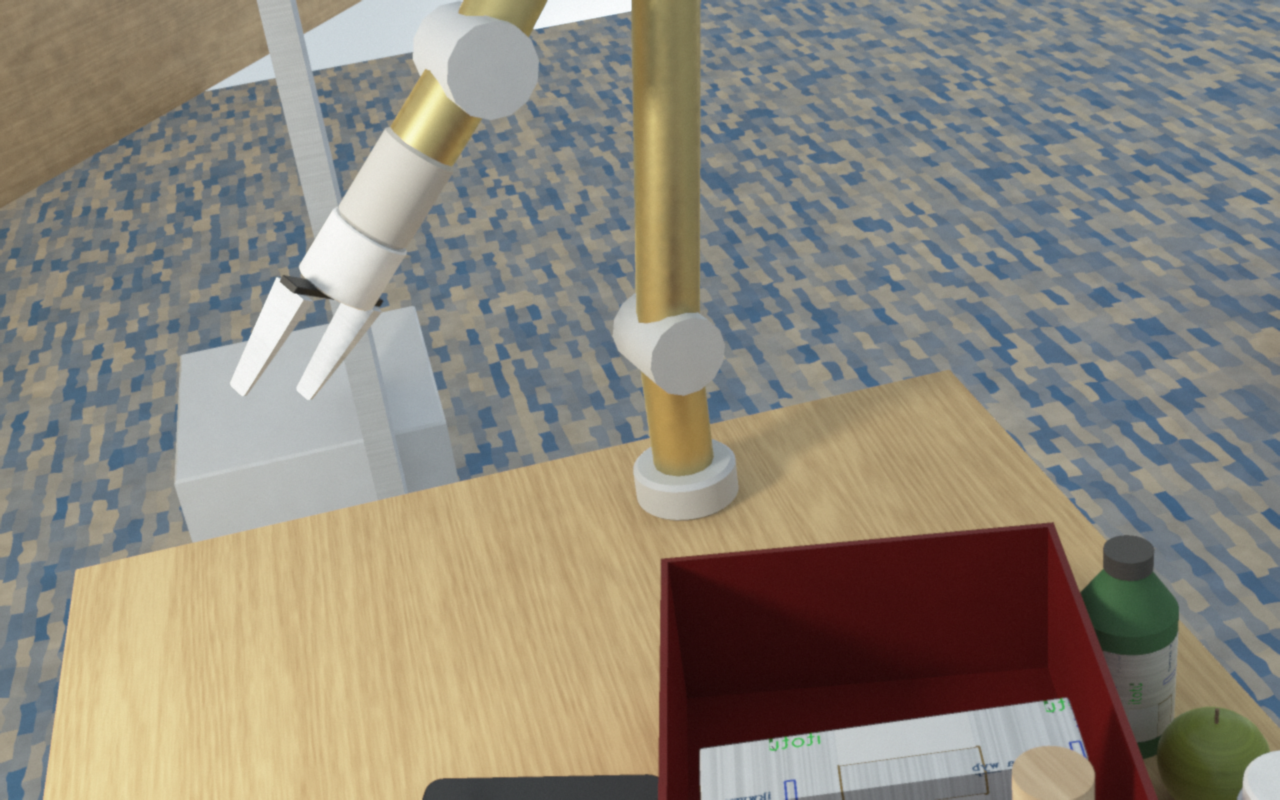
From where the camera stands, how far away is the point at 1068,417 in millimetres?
2706

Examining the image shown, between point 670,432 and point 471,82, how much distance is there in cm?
36.3

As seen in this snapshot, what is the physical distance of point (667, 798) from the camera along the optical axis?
2.870ft

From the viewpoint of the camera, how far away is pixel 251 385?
1113 mm

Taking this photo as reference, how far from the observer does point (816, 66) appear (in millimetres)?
4515

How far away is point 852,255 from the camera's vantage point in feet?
11.093

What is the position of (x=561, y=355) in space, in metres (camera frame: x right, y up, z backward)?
(-0.154, 0.088, -3.144)

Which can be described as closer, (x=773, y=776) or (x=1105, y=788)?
(x=773, y=776)

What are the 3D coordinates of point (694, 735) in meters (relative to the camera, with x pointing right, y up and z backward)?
(0.037, -0.228, -1.086)

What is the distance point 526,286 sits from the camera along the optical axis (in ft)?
11.322

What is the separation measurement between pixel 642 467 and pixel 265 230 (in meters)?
2.798

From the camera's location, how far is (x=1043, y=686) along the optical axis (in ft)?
3.562

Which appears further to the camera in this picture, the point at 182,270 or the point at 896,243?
the point at 182,270

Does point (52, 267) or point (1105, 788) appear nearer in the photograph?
point (1105, 788)

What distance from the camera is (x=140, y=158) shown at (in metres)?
4.551

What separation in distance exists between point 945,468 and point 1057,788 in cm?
76.5

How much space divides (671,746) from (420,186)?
417 mm

